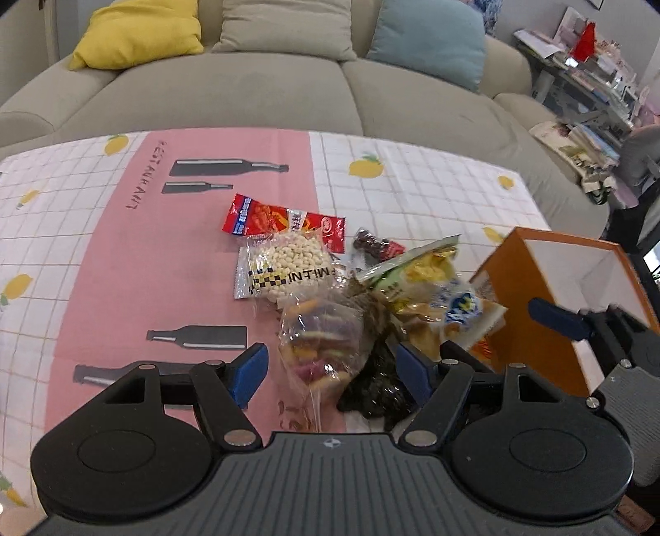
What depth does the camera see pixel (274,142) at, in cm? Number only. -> 47.2
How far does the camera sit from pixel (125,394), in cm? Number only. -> 7.1
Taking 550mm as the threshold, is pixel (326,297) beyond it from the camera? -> No
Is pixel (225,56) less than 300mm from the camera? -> No
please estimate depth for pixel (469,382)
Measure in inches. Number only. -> 3.3
